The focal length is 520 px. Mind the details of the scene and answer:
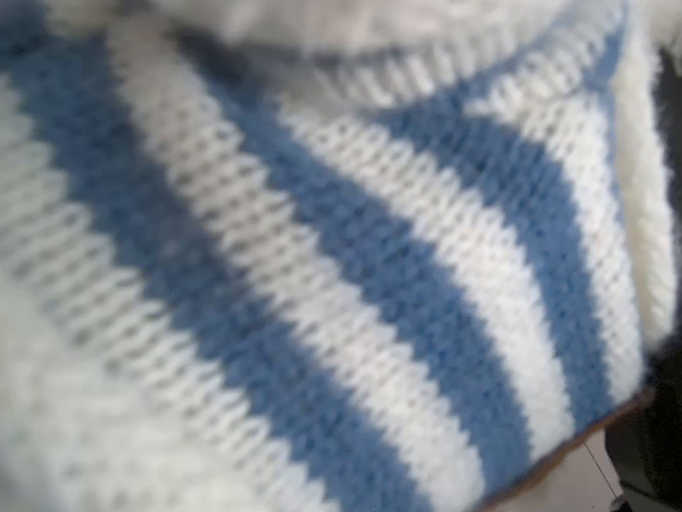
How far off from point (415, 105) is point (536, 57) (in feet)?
0.043

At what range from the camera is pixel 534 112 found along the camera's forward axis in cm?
5.2

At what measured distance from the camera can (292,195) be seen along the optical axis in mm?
47

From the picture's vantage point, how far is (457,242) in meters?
0.052

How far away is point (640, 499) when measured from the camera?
10.4 cm

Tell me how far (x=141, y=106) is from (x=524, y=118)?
37 millimetres

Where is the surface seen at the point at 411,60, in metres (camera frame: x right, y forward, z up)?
(0.006, 0.045, 0.016)

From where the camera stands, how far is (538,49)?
4.9 cm

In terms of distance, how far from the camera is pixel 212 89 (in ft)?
0.156

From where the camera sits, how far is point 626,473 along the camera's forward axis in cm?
10.7

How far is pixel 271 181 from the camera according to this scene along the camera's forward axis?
4.7 cm

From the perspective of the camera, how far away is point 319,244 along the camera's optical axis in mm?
48

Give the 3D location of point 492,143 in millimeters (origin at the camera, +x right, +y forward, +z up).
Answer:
(15, 51, 11)

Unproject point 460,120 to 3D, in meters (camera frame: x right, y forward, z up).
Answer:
(0.012, 0.050, 0.012)
